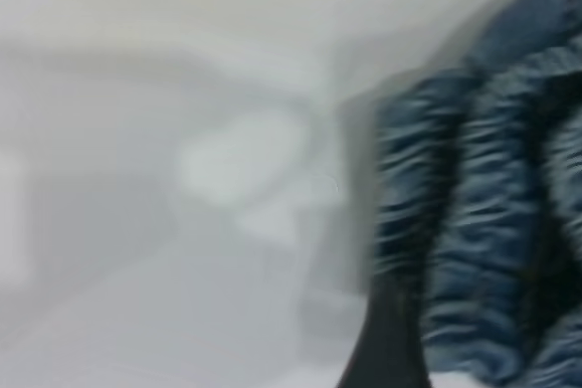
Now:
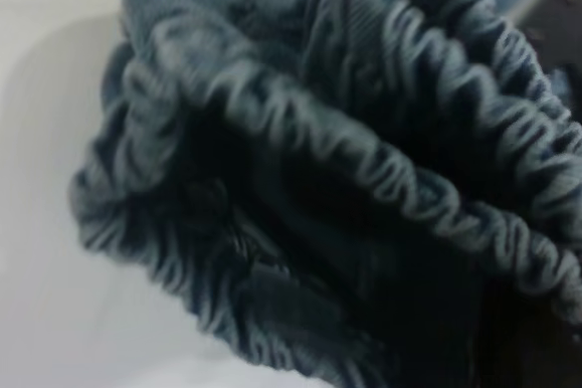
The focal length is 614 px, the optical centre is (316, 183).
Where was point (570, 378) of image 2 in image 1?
on the gripper
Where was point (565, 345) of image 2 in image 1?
on the gripper
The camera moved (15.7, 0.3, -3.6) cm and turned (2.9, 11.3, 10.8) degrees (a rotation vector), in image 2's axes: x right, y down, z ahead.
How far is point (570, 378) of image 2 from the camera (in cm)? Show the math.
Match in image 1: it moves with the camera, so can't triangulate
Depth ≈ 9.1 cm
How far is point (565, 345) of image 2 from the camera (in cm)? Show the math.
Match in image 1: it moves with the camera, so can't triangulate
Depth ≈ 10.4 cm
